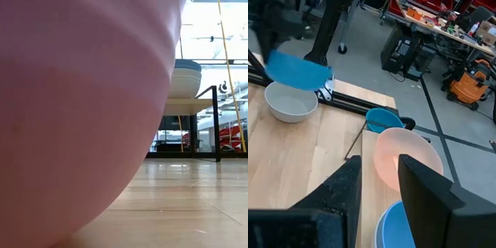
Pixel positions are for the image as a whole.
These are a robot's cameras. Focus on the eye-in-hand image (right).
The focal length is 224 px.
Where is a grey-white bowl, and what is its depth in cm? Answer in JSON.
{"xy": [291, 102], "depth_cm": 79.6}
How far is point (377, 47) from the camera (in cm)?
365.4
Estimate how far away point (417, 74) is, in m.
3.276
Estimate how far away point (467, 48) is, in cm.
328.3
